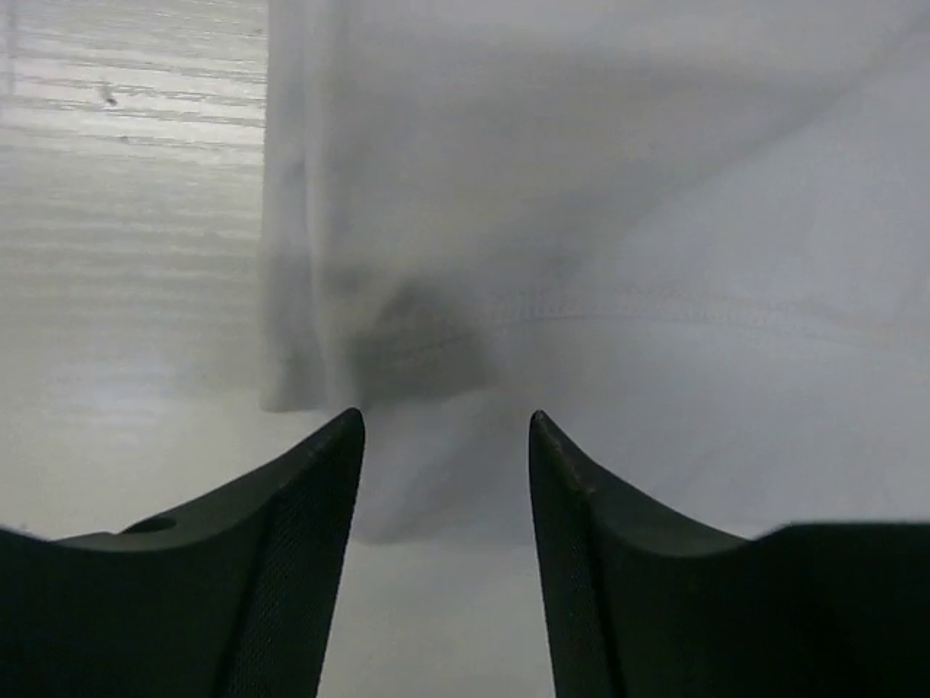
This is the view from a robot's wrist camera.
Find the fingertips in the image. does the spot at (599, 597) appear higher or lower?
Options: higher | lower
lower
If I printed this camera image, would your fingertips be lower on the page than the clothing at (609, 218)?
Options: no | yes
yes
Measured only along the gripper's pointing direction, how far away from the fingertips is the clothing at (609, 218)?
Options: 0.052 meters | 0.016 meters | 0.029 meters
0.052 meters
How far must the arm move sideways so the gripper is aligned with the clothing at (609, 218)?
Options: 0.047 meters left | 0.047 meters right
0.047 meters right
